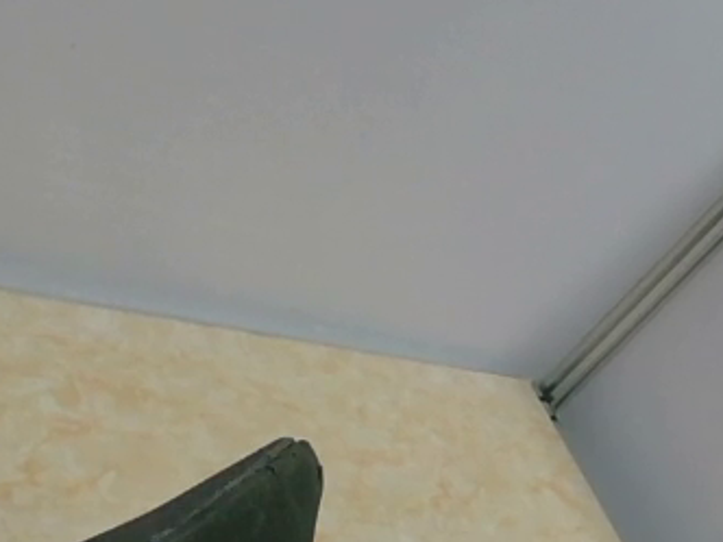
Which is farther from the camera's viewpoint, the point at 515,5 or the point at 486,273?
the point at 486,273

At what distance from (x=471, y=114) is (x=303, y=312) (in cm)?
23.9

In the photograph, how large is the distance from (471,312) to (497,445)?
138mm

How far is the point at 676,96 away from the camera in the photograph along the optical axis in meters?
0.84

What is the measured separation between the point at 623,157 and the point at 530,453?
0.32 meters

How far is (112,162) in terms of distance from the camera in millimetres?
706

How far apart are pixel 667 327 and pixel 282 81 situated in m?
0.55

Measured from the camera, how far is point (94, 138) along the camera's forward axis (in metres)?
0.69

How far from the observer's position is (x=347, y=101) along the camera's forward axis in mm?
733

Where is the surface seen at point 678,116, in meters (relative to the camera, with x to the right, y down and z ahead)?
(0.297, -0.148, 0.860)

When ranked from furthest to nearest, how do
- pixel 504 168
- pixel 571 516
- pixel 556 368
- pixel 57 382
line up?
pixel 556 368 → pixel 571 516 → pixel 504 168 → pixel 57 382

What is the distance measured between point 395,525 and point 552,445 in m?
0.29

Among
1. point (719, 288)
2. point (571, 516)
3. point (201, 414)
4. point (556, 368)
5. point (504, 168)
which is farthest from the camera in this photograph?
point (556, 368)

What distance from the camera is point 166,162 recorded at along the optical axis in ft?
2.37

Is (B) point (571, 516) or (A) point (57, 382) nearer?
(A) point (57, 382)

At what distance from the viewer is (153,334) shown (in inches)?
30.93

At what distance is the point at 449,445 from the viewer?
0.90 metres

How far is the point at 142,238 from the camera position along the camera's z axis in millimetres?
764

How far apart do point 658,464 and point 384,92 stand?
530mm

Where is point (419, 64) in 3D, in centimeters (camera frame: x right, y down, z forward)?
(4.6, -15.5, 73.0)

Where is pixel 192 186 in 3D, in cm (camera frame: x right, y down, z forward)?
(-11.8, -6.1, 74.4)

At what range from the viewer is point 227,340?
0.83 metres

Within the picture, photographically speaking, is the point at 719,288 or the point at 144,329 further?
the point at 719,288
